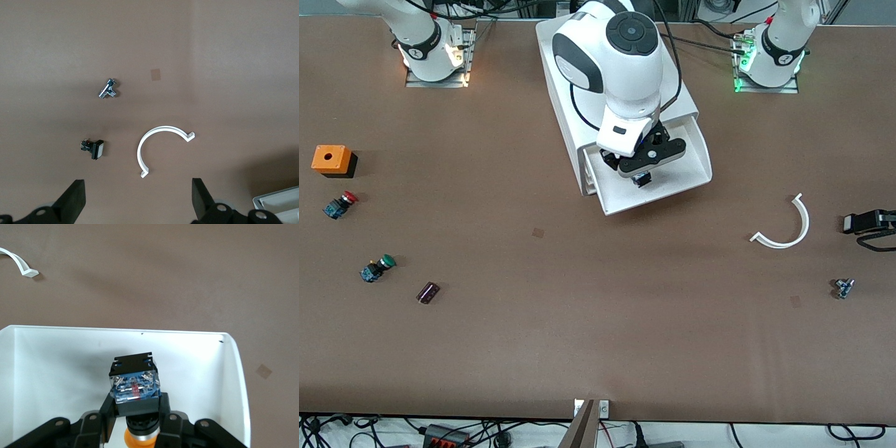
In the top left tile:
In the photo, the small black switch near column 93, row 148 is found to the left of the gripper.
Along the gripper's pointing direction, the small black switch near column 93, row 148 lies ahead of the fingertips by 34.2 cm.
